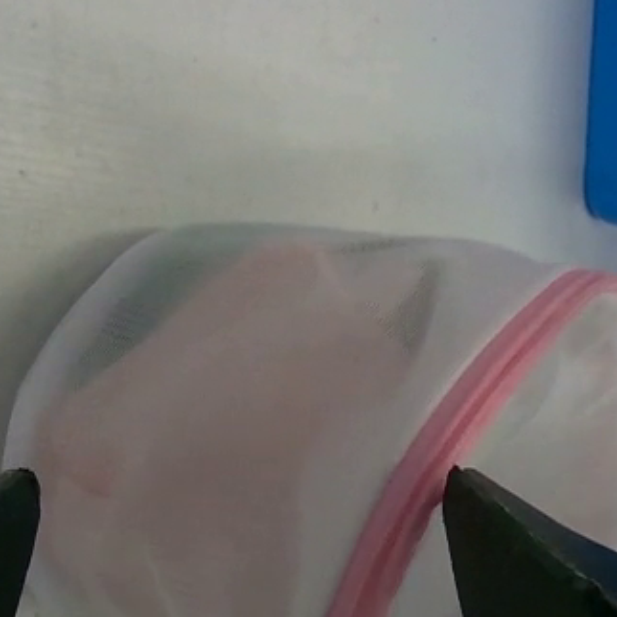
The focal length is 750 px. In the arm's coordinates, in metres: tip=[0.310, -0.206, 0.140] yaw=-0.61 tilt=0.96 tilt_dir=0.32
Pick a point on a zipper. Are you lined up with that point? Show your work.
Zipper: at (432, 464)
Spot straight below the gripper: (4, 389)
Gap right in the image ~ 0.027 m
Gap up in the image ~ 0.003 m
Image right, in the arm's axes = (cos(yaw), sin(yaw)) = (cos(-0.61), sin(-0.61)) = (0.820, -0.573)
Image up, in the arm's axes = (-sin(yaw), cos(yaw)) = (0.573, 0.820)
Move = gap right * image right + gap up * image up = 0.027 * (0.820, -0.573) + 0.003 * (0.573, 0.820) = (0.024, -0.013) m
Goal = tip + move = (0.310, -0.206) + (0.024, -0.013) = (0.334, -0.219) m
Distance to move = sqrt(0.024**2 + (-0.013)**2) = 0.027 m
Lined up (within 0.02 m)? 0.027 >= 0.02, so no
